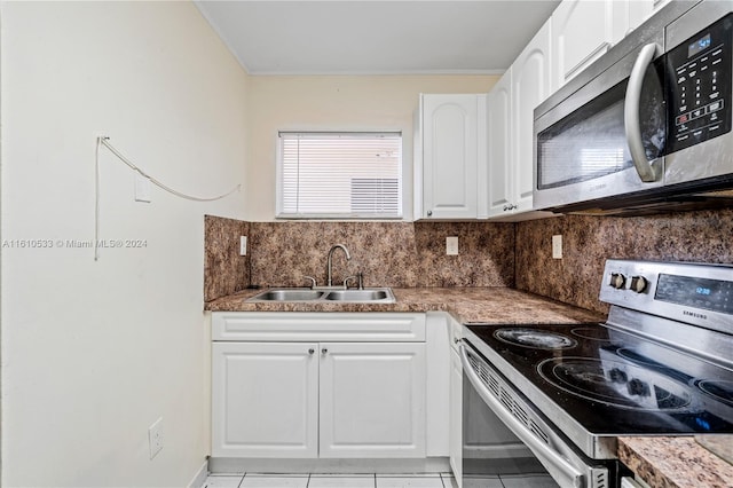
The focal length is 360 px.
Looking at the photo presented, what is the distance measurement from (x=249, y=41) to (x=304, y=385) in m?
1.90

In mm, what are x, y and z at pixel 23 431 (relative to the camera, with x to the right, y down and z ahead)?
(-813, 444, 865)

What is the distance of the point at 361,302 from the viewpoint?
1.80 metres

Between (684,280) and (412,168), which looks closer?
(684,280)

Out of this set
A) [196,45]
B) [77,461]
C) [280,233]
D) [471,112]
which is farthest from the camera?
[280,233]

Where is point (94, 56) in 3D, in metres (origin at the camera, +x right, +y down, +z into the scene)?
(-0.81, -0.56, 1.08)

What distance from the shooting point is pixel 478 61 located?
7.59ft

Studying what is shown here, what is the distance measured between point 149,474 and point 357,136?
2109 millimetres

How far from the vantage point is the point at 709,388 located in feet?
2.61

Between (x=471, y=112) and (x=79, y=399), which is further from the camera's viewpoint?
(x=471, y=112)

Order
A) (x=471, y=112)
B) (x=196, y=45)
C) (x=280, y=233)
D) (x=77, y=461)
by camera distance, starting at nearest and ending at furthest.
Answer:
(x=77, y=461) → (x=196, y=45) → (x=471, y=112) → (x=280, y=233)

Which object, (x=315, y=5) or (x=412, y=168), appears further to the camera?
(x=412, y=168)

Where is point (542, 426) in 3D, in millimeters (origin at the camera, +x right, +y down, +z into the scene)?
(376, 391, 780)

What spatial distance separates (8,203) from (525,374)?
1274 mm

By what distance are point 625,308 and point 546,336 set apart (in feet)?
1.06

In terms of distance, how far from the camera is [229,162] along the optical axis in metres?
2.15

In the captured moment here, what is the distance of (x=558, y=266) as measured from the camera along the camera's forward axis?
1.91m

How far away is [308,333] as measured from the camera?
1796 mm

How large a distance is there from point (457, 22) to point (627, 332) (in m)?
1.65

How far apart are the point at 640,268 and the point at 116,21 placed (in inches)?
74.9

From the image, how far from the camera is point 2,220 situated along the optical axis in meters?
0.82

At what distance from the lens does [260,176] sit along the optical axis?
248 centimetres

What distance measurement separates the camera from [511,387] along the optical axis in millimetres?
955
